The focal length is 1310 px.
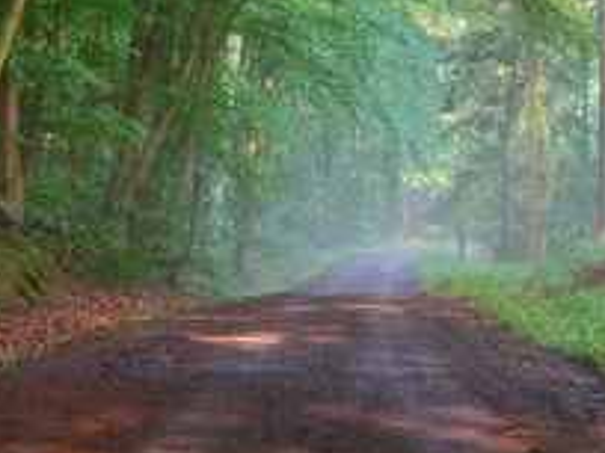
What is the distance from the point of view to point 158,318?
1889 centimetres

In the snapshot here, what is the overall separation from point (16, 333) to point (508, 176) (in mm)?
35362

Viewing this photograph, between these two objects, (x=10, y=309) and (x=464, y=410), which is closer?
(x=464, y=410)

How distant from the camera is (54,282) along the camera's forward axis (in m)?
20.6

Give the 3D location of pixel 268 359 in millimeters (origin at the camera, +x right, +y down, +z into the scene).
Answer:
(-317, 1263, 12527)

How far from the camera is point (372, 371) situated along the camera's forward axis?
11.8 m

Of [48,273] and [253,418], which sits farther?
[48,273]

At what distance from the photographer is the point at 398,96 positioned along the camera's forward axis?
135 feet

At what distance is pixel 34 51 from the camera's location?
19.6 metres

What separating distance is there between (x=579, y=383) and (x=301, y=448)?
3944mm

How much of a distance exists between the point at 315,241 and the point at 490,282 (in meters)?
42.2

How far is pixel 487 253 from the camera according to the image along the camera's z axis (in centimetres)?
6074

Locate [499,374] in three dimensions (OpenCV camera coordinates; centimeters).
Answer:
(179, 134, 1184)

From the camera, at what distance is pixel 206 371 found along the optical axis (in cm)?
1155

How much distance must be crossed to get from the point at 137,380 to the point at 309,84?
2185 centimetres

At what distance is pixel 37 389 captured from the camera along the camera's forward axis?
34.2ft

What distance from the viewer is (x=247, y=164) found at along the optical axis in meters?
32.6

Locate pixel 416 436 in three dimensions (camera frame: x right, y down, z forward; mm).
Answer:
(751, 1381, 8618)

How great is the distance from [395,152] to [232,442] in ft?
112

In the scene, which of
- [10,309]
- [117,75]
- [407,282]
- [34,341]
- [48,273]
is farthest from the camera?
[407,282]

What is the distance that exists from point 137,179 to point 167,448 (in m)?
19.6

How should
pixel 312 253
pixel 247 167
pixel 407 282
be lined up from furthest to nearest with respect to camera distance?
pixel 312 253, pixel 407 282, pixel 247 167
